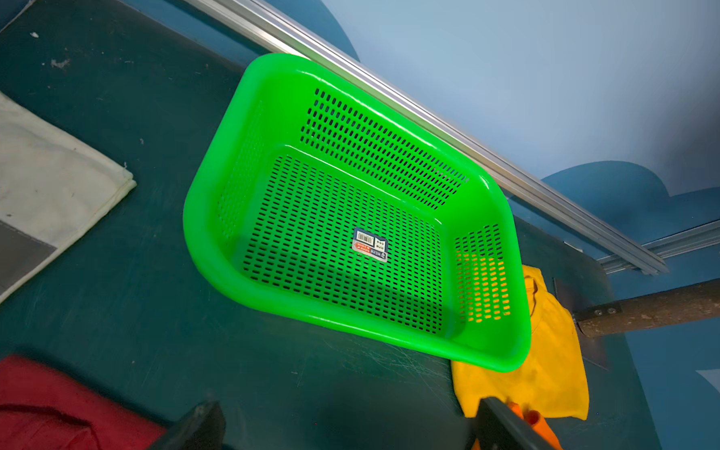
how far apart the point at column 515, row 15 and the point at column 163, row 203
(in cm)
roughly 45.3 cm
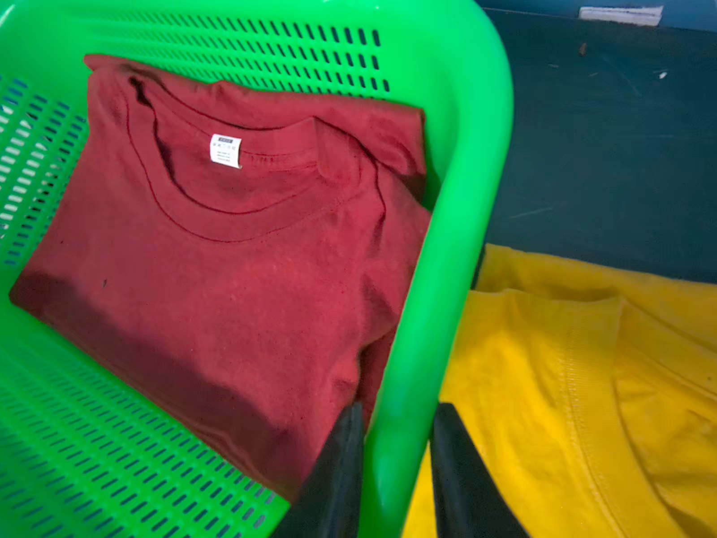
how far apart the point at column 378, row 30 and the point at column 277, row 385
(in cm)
roughly 16.8 cm
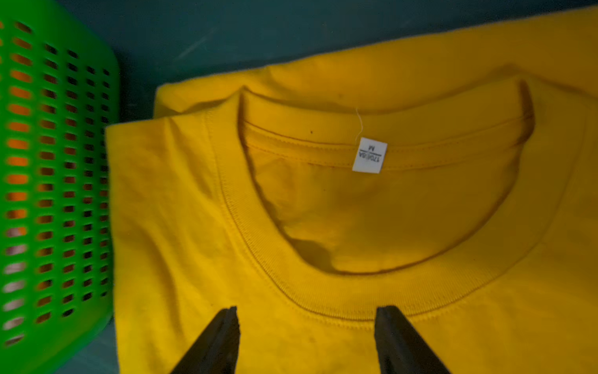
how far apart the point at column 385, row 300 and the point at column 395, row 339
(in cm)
roughly 5.4 cm
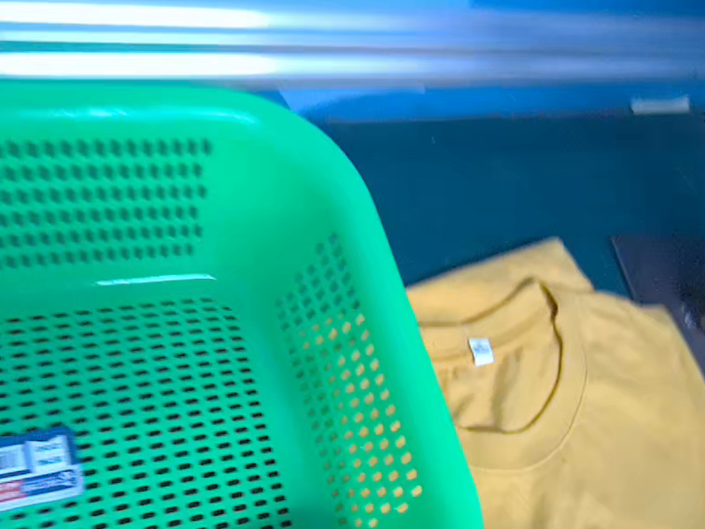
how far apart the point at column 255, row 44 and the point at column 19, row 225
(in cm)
roughly 16.1 cm
